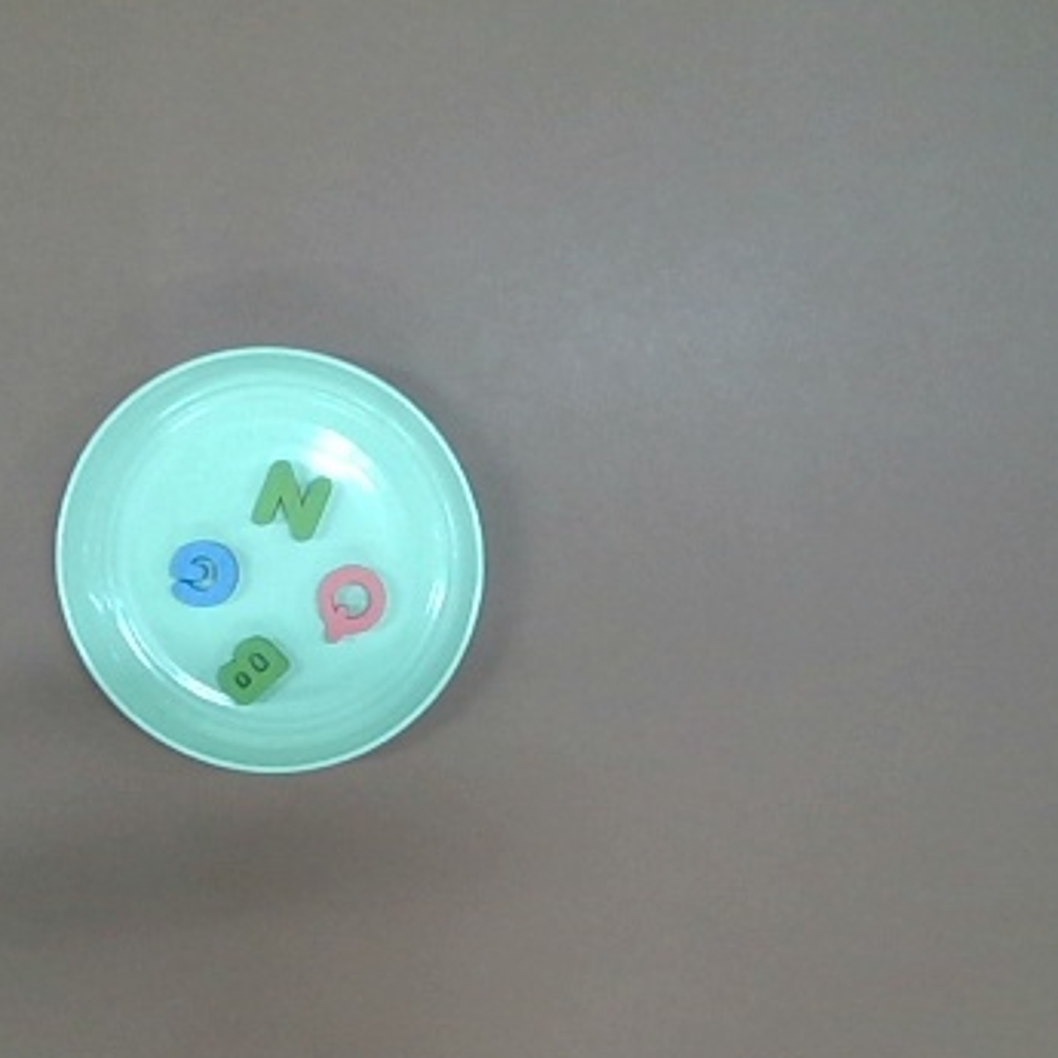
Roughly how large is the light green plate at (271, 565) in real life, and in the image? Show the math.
Real span ≈ 19.6 cm
Edge pixels: (59, 559), (483, 559)
Span in the image = 483 - 59 = 424 px
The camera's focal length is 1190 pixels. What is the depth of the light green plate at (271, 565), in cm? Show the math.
Depth = focal length × real span / span in the image = 1190 × 19.6 / 424 = 55.0 cm
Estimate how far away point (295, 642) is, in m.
0.578
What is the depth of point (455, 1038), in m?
0.616
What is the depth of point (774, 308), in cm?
56.5
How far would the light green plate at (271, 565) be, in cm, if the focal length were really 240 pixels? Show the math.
Depth = focal length × real span / span in the image = 240 × 19.6 / 424 = 11.1 cm
